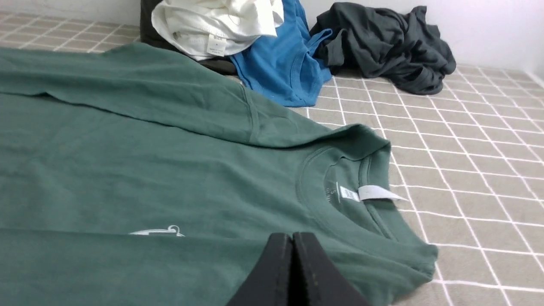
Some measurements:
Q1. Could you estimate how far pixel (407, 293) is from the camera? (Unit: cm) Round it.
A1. Its depth is about 29 cm.

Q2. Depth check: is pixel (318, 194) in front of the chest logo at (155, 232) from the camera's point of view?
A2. no

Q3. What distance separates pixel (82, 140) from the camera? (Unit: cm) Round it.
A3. Its depth is about 40 cm.

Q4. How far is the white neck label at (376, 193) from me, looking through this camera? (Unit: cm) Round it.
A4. Depth: 38 cm.

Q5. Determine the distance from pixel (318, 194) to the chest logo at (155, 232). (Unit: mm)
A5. Straight line: 155 mm.

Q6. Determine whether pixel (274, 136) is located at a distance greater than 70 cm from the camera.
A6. no

